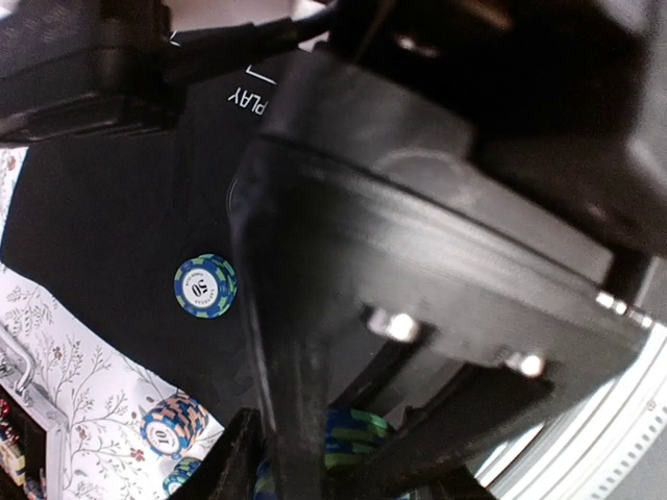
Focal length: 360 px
### Between the spot at (x=267, y=198) and the spot at (x=169, y=235), which is at greater depth?
[A] the spot at (x=169, y=235)
[B] the spot at (x=267, y=198)
[A]

### Estimate the camera's range to the spot at (x=56, y=323).
[A] 15.8 cm
[B] 26.5 cm
[C] 9.4 cm
[B]

### Compute the depth of the spot at (x=173, y=277) in camera coordinates.
[A] 50.1 cm
[B] 103.3 cm
[C] 24.3 cm
[D] 212.7 cm
[C]

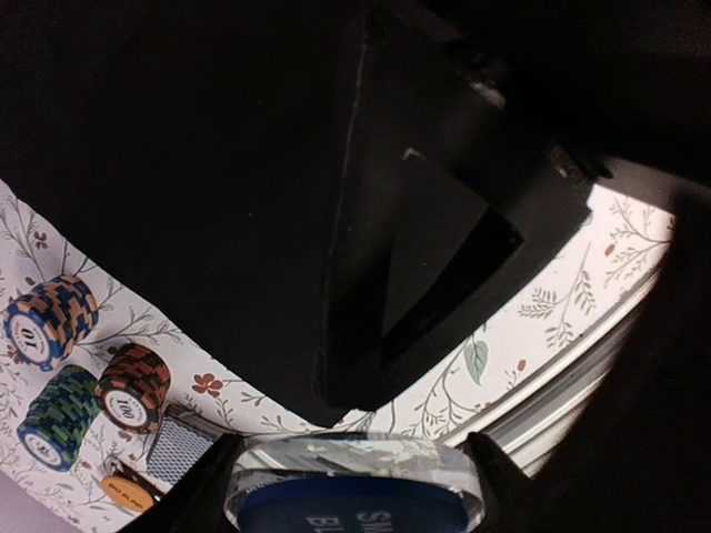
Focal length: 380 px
### Between the spot at (x=303, y=271) and the spot at (x=396, y=102), which is at greater depth?
[A] the spot at (x=396, y=102)
[B] the spot at (x=303, y=271)
[B]

### Estimate the camera's range to the spot at (x=634, y=70).
3.2 cm

### Compute the depth of the spot at (x=191, y=84) in camera coordinates.
[A] 8.5 cm
[B] 14.5 cm
[C] 5.0 cm
[D] 2.9 cm
[B]

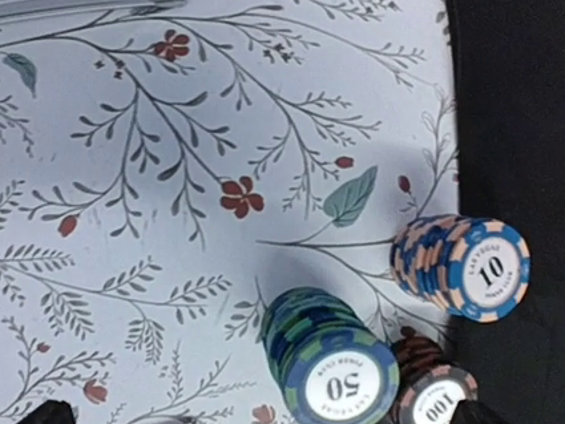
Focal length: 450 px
### Between the spot at (x=348, y=322) and the spot at (x=141, y=9), which is at greater depth?
[A] the spot at (x=348, y=322)
[B] the spot at (x=141, y=9)
[B]

### Estimate the camera's range to the spot at (x=374, y=320).
[A] 20.8 cm
[B] 40.7 cm
[A]

### Compute the depth of the spot at (x=281, y=351) in camera coordinates.
[A] 24.9 cm
[B] 15.7 cm
[B]

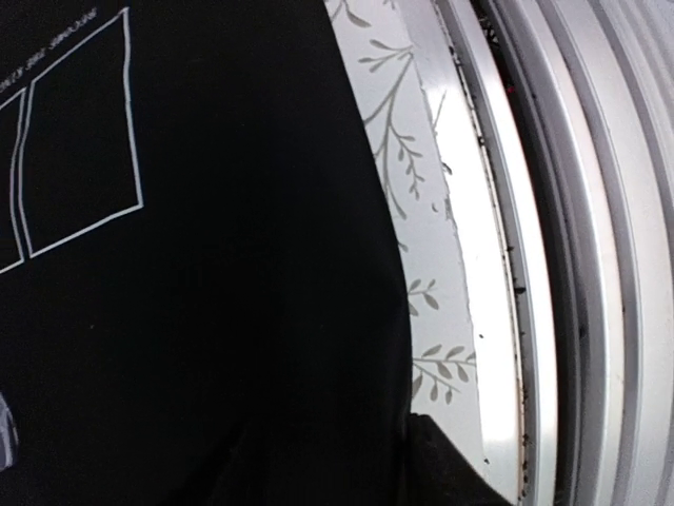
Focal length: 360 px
### Estimate the camera's range to the spot at (x=537, y=423).
[A] 7.3 cm
[B] 10.5 cm
[B]

### Compute the depth of the spot at (x=536, y=16) in camera coordinates.
[A] 5.2 cm
[B] 10.6 cm
[C] 1.2 cm
[D] 2.5 cm
[B]

